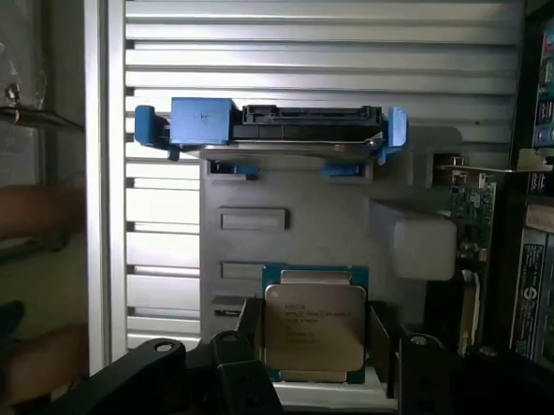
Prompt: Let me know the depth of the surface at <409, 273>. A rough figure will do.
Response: Around 173 mm.

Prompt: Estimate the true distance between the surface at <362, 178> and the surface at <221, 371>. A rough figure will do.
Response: Around 211 mm.

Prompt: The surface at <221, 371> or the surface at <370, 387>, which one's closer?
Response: The surface at <221, 371>.

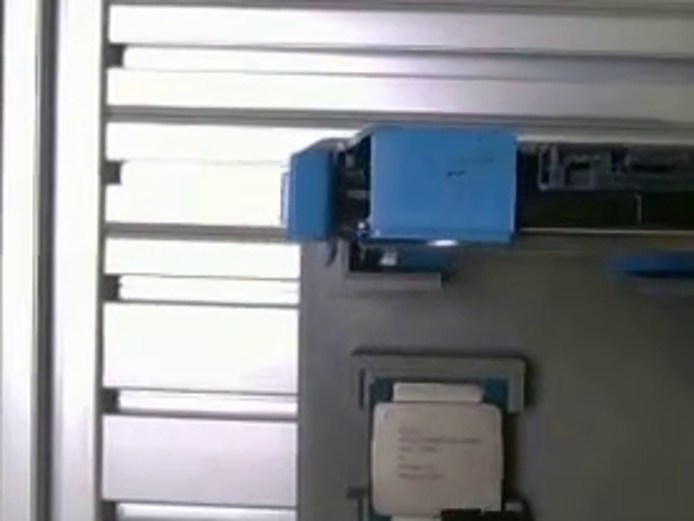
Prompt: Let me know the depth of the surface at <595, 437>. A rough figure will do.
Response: Around 325 mm.

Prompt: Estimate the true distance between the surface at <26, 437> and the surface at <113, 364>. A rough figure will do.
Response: Around 40 mm.

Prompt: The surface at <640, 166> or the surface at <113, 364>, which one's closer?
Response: The surface at <640, 166>.

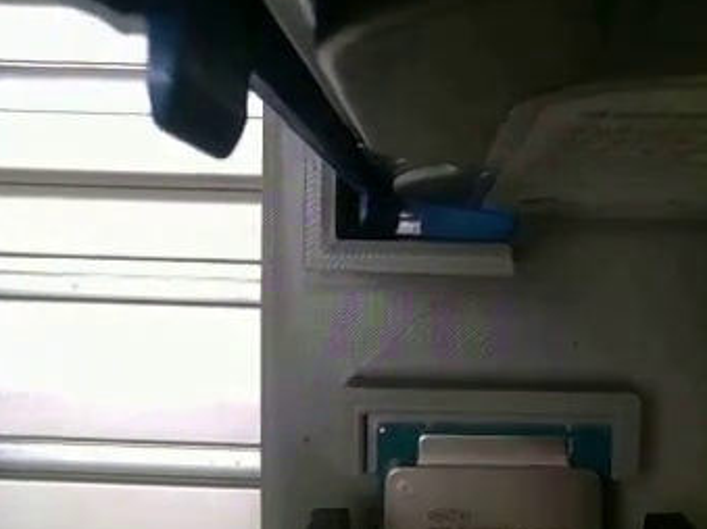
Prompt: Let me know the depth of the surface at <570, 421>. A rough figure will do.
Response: Around 154 mm.

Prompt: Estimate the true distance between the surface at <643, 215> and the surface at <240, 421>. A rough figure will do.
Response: Around 93 mm.

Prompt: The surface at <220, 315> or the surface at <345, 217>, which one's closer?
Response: The surface at <345, 217>.

